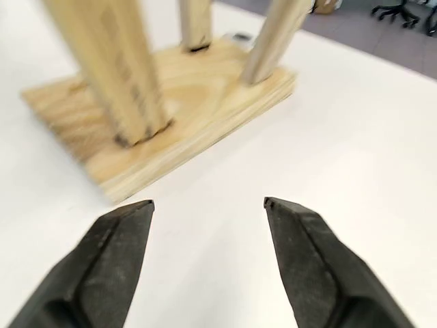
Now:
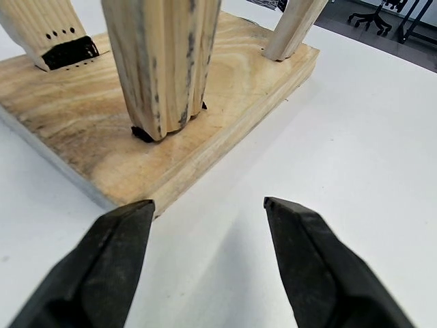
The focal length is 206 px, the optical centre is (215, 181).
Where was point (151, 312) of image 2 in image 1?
hidden
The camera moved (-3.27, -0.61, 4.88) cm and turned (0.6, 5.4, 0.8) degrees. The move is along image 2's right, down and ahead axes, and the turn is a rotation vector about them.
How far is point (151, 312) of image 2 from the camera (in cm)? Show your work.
Same point in image 1: hidden, so can't triangulate
Depth ≈ 9.8 cm
